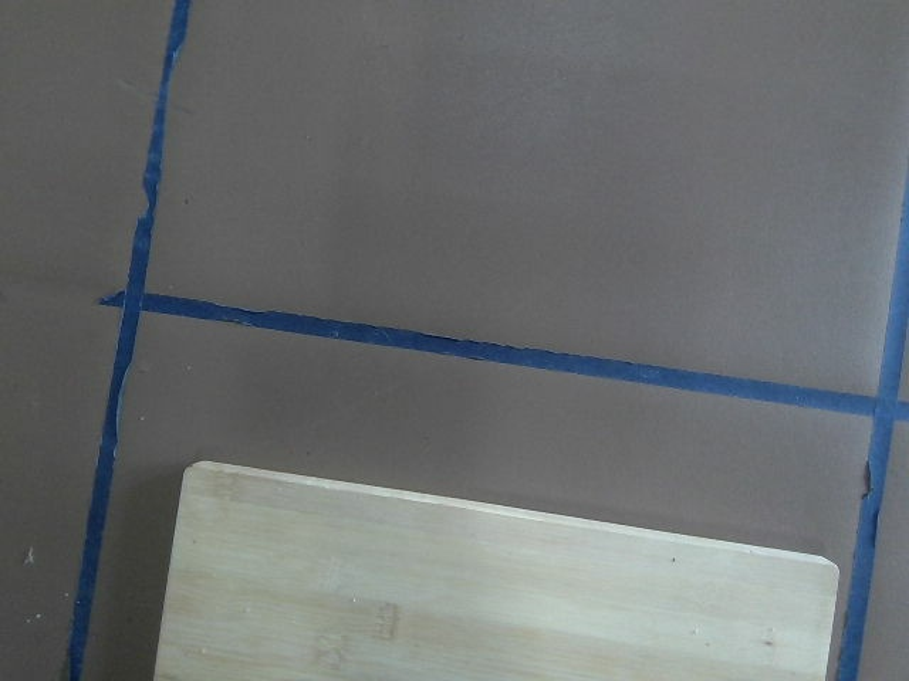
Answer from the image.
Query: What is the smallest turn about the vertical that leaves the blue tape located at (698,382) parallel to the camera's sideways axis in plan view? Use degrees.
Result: 8°.
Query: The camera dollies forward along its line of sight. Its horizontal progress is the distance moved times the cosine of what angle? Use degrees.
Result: 86°.
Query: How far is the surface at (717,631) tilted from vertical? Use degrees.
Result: 90°.
